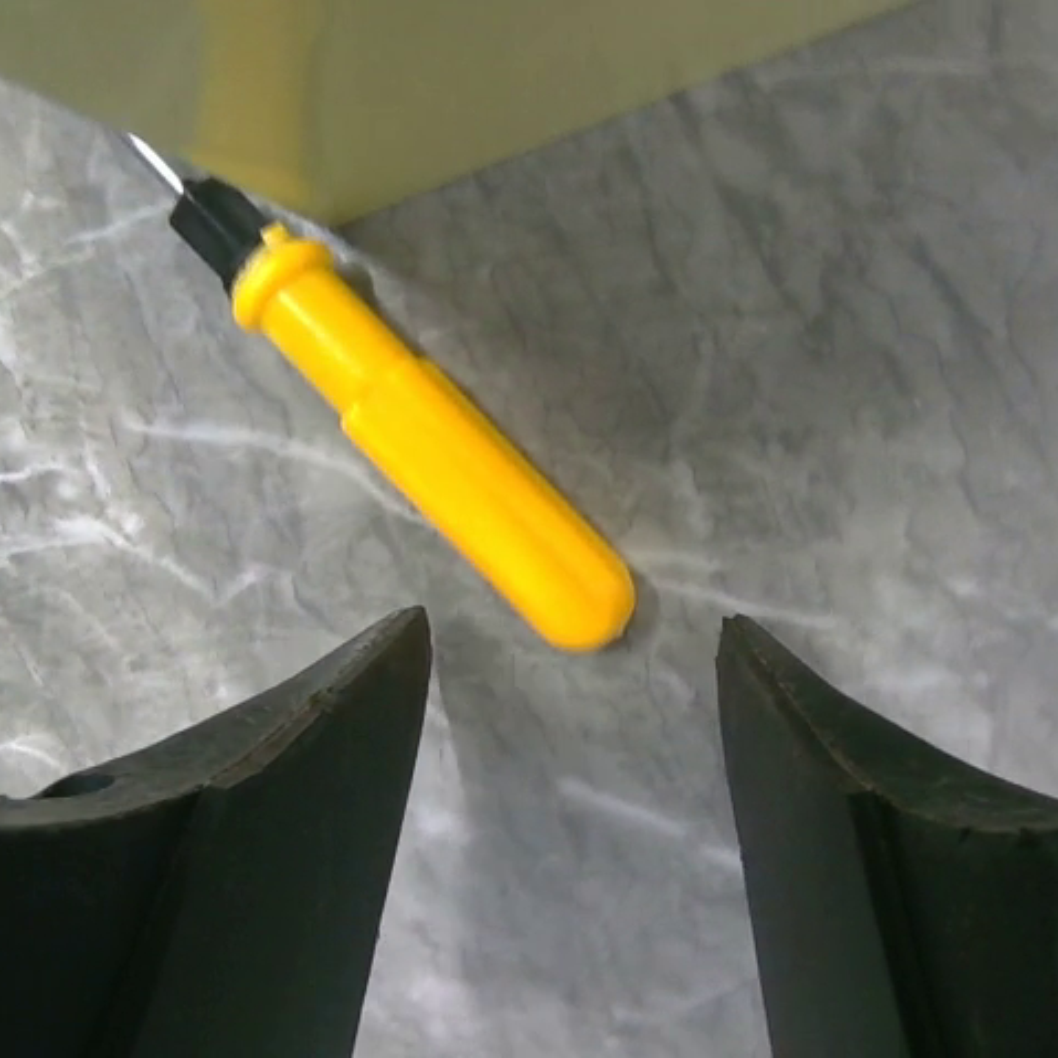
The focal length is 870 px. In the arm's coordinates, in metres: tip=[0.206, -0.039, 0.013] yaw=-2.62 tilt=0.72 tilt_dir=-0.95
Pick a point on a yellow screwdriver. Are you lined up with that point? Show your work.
Yellow screwdriver: at (429, 451)
Spot straight below the gripper: (566, 630)
Gap right in the image ≈ -0.020 m
Gap up in the image ≈ 0.031 m
Image right, in the arm's axes = (cos(yaw), sin(yaw)) = (cos(-2.62), sin(-2.62)) = (-0.867, -0.498)
Image up, in the arm's axes = (-sin(yaw), cos(yaw)) = (0.498, -0.867)
Move = gap right × image right + gap up × image up = -0.020 × (-0.867, -0.498) + 0.031 × (0.498, -0.867) = (0.033, -0.017) m
Goal = tip + move = (0.206, -0.039) + (0.033, -0.017) = (0.239, -0.056) m
Distance to move = √(0.033² + (-0.017)²) = 0.037 m
Lined up (within 0.02 m)? 0.037 ≥ 0.02, so no
